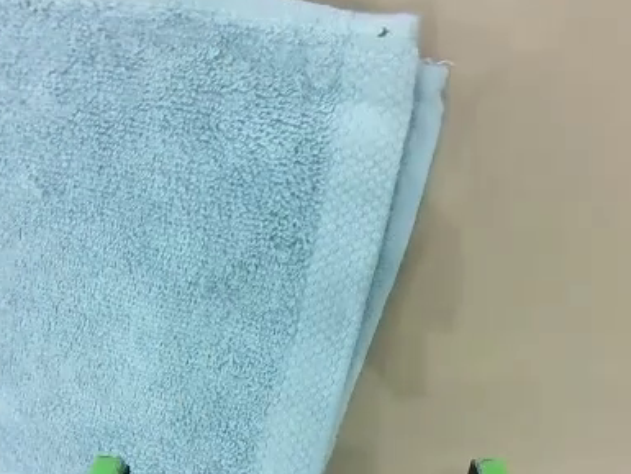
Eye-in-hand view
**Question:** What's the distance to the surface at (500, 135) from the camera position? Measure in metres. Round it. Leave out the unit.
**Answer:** 0.15

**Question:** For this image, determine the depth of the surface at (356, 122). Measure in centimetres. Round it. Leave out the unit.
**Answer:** 15

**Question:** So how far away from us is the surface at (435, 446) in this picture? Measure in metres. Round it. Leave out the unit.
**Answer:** 0.17

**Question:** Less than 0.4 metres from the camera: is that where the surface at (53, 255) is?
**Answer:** yes

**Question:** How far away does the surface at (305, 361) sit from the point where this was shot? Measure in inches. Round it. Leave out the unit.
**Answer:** 7

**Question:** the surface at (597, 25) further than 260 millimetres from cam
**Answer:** no

